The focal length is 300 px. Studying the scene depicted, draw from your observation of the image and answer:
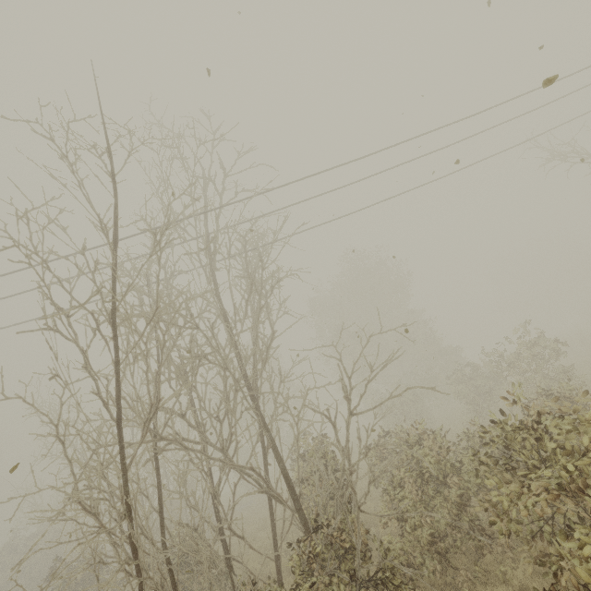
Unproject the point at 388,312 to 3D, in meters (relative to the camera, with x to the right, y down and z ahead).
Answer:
(9.67, 1.78, 30.80)

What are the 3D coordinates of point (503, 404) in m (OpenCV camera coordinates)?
(13.25, 6.90, 18.80)

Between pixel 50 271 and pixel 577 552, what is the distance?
791 centimetres

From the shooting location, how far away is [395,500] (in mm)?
7160

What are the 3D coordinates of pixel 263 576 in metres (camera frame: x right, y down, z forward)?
(-1.13, 10.01, 10.52)

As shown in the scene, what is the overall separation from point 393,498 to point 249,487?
84.8 feet

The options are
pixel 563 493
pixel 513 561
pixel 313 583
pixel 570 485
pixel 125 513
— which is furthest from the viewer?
pixel 513 561

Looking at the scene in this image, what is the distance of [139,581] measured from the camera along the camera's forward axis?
3588 mm

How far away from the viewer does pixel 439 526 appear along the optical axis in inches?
254

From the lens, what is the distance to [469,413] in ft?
62.4

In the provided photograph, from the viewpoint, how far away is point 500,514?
4.52 metres

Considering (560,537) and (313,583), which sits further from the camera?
(313,583)

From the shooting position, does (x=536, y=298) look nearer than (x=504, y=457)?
No

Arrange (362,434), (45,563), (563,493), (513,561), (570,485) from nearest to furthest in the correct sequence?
(570,485)
(563,493)
(513,561)
(45,563)
(362,434)

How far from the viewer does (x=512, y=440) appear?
5.22 metres

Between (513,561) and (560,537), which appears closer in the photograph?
(560,537)

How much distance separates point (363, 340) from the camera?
26.8 m

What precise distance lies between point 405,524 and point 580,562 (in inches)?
159
